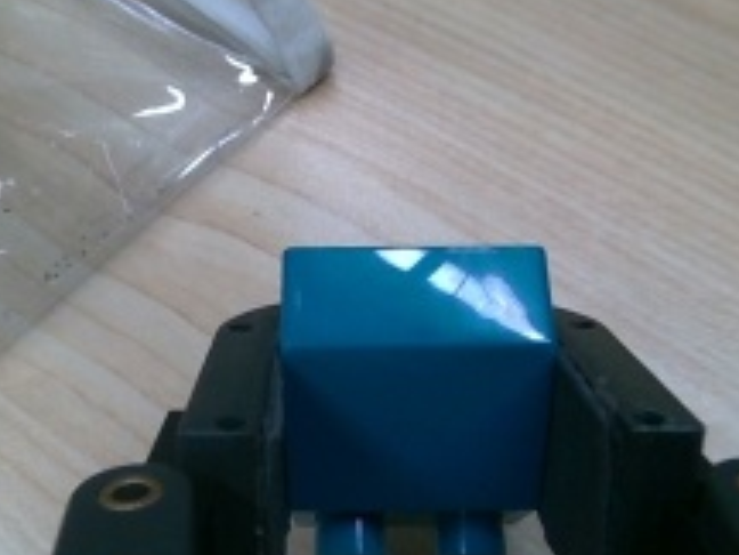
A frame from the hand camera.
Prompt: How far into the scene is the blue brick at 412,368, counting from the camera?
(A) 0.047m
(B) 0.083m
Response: (B)

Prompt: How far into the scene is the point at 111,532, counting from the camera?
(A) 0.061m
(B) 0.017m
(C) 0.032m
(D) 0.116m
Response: (A)

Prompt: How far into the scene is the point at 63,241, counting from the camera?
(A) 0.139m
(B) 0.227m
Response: (A)

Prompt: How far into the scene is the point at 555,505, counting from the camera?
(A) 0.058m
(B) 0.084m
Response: (B)

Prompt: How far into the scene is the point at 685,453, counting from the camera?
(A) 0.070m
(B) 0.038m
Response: (A)

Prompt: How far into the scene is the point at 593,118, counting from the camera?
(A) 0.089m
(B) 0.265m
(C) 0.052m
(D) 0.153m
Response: (D)

